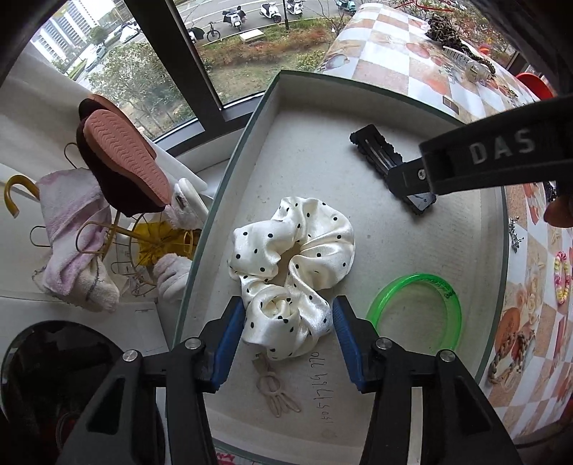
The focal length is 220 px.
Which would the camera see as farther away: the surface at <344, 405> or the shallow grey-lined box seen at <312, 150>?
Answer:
The shallow grey-lined box seen at <312, 150>.
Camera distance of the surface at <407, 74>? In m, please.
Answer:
~0.182 metres.
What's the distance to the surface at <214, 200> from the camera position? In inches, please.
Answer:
~5.1 inches.
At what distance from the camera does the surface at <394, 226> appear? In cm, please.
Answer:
~14.7 centimetres.
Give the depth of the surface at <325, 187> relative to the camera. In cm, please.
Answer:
~15.7 centimetres.
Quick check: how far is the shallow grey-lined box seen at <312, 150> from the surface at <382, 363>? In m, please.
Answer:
~0.153 metres.
